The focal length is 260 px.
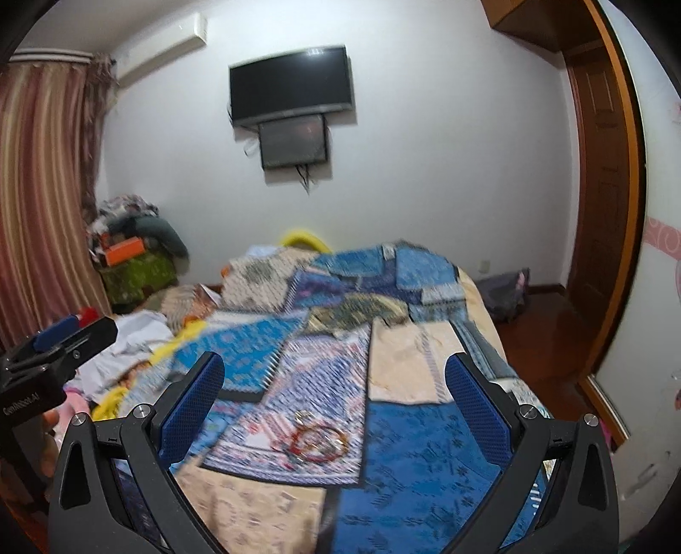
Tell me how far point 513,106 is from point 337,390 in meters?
1.949

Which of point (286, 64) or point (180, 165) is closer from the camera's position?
point (286, 64)

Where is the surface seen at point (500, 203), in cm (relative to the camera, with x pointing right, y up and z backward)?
(112.0, 52.3, -142.8)

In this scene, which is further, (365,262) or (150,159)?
(150,159)

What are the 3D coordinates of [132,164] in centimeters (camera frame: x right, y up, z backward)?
(-157.4, 93.0, -147.9)

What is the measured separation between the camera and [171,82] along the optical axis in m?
1.224

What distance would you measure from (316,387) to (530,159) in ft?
6.321

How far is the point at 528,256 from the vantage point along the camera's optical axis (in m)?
1.548

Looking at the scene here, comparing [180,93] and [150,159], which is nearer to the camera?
[180,93]

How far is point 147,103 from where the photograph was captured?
4.211ft

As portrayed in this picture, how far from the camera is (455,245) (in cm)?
158.2

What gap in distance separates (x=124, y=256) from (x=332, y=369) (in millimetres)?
1598

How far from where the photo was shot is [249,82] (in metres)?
1.194

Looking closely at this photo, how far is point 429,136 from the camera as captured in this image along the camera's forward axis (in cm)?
132.2

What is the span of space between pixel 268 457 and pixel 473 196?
5.607 ft

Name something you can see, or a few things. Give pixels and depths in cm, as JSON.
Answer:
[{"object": "patchwork bedspread", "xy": [408, 448], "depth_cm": 22.7}, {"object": "dark television", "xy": [291, 83], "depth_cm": 119.6}]

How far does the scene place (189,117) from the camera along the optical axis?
1.347 m

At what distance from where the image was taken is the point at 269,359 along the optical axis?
0.445 metres
